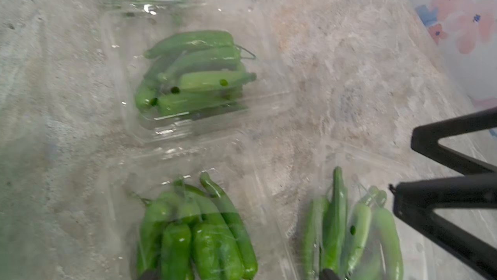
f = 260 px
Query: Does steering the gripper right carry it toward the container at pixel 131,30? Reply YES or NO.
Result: NO
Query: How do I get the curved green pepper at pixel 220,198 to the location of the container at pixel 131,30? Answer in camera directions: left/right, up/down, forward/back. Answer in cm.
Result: left 10.7 cm, then up 16.9 cm, then forward 5.9 cm
